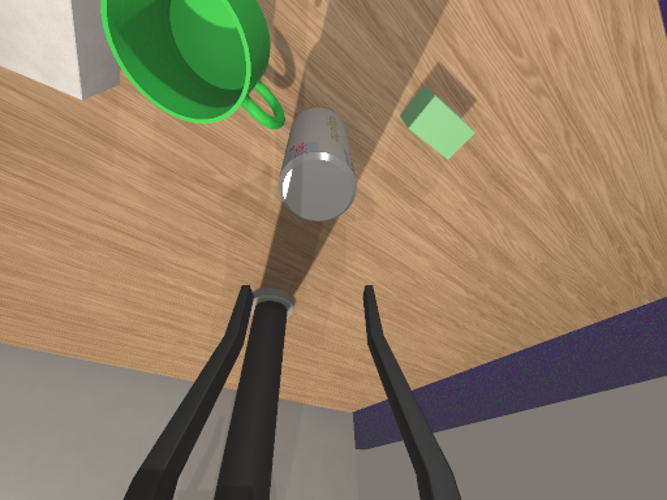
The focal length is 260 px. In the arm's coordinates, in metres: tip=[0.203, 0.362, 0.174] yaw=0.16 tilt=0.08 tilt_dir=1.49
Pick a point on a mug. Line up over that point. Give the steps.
Mug: pixel (194, 55)
Spot straight below the gripper: (312, 194)
Error right in the image ~ -0.111 m
Error up in the image ~ 0.078 m
Image right, in the arm's axes = (cos(yaw), sin(yaw)) = (cos(0.16), sin(0.16)) = (0.987, 0.159)
Image up, in the arm's axes = (-sin(yaw), cos(yaw)) = (-0.159, 0.987)
Move = error right * image right + error up * image up = -0.111 * (0.987, 0.159) + 0.078 * (-0.159, 0.987) = (-0.122, 0.059) m
New position = tip + move = (0.203, 0.362) + (-0.122, 0.059) = (0.081, 0.421) m
Distance to move = sqrt((-0.122)**2 + 0.059**2) = 0.136 m
Lined up before moving (within 0.02 m)? 0.136 >= 0.02, so no
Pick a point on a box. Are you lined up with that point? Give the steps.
Box: pixel (435, 123)
Spot straight below the gripper: (312, 194)
Error right in the image ~ 0.121 m
Error up in the image ~ 0.031 m
Image right, in the arm's axes = (cos(yaw), sin(yaw)) = (cos(0.16), sin(0.16)) = (0.987, 0.159)
Image up, in the arm's axes = (-sin(yaw), cos(yaw)) = (-0.159, 0.987)
Move = error right * image right + error up * image up = 0.121 * (0.987, 0.159) + 0.031 * (-0.159, 0.987) = (0.114, 0.050) m
New position = tip + move = (0.203, 0.362) + (0.114, 0.050) = (0.317, 0.412) m
Distance to move = sqrt(0.114**2 + 0.050**2) = 0.124 m
Lined up (within 0.02 m)? 0.124 >= 0.02, so no
